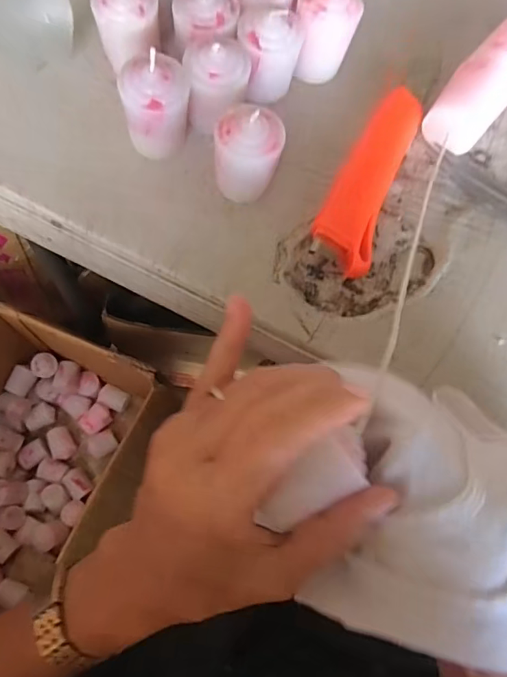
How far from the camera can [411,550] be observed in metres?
0.20

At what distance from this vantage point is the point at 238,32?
0.30m

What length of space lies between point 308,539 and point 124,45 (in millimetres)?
285

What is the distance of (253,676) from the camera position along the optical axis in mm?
313

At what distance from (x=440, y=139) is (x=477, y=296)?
4.12 inches

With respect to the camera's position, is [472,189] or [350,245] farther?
[472,189]

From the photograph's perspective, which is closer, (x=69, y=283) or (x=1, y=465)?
(x=69, y=283)

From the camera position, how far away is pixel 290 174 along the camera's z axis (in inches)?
12.33

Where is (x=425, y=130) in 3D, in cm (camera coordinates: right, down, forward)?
(10.8, -13.0, 32.8)

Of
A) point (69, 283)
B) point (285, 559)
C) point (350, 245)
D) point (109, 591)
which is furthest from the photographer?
point (69, 283)

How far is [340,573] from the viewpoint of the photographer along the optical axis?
22.2cm

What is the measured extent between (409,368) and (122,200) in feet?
0.64

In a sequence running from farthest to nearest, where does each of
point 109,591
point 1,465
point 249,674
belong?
point 1,465 > point 249,674 > point 109,591

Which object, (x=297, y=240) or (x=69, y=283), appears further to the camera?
(x=69, y=283)

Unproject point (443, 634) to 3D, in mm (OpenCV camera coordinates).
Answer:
(74, 116, 193)

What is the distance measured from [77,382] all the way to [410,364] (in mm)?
629

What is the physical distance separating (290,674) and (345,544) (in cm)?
18.7

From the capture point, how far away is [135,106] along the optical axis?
27.4 cm

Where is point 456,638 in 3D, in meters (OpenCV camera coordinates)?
(0.078, 0.117, 0.192)

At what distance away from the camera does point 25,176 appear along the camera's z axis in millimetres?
299

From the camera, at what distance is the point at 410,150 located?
0.33m

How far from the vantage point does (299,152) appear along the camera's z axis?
1.047ft

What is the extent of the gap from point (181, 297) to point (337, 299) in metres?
0.09
